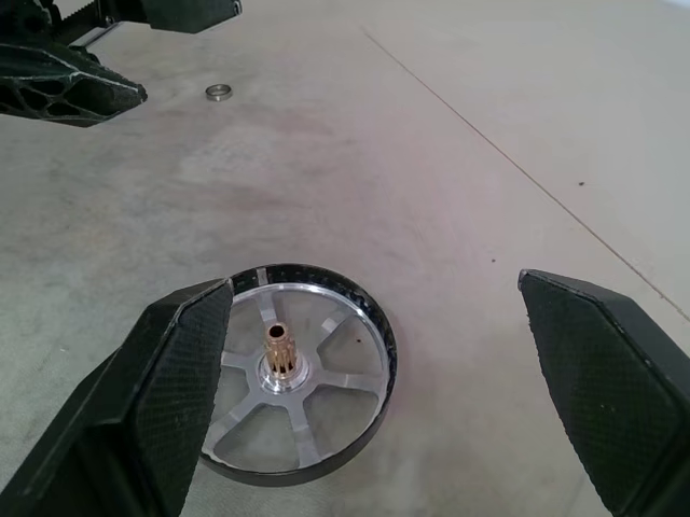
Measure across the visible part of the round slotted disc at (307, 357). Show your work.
Actual span ≈ 8.9 cm
Edge pixels: (285, 485), (324, 269)
Span in the image = √((324 - 285)² + (485 - 269)²) = 219 px
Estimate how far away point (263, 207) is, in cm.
23.9
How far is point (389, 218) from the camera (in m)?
0.231
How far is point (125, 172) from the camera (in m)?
0.263
